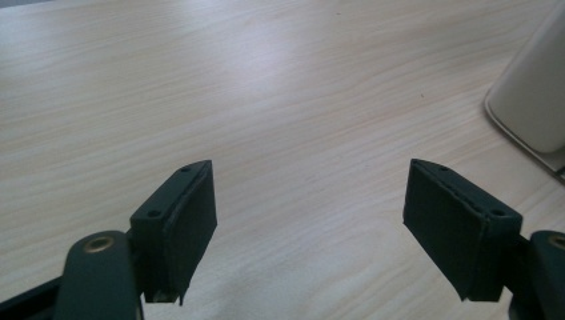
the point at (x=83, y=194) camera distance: 17.0 cm
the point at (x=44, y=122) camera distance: 19.9 cm
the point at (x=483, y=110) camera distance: 23.3 cm
